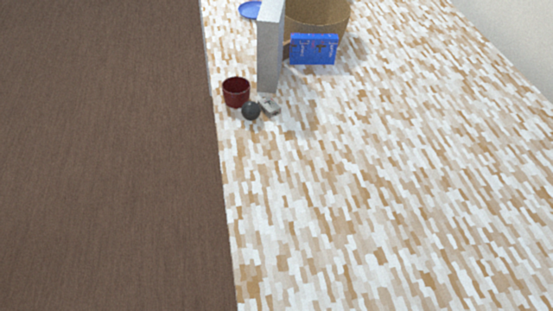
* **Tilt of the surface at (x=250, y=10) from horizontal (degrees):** 2
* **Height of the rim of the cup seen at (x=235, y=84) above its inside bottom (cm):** 5.7
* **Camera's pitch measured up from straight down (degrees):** 42
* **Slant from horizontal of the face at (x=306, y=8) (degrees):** 80
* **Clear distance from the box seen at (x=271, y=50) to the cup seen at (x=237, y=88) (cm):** 3.2
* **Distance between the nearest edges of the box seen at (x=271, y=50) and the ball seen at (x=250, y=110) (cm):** 9.4
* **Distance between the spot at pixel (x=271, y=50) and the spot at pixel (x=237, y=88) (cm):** 17.2
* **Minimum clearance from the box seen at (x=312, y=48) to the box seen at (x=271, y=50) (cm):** 2.5
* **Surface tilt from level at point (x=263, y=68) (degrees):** 90
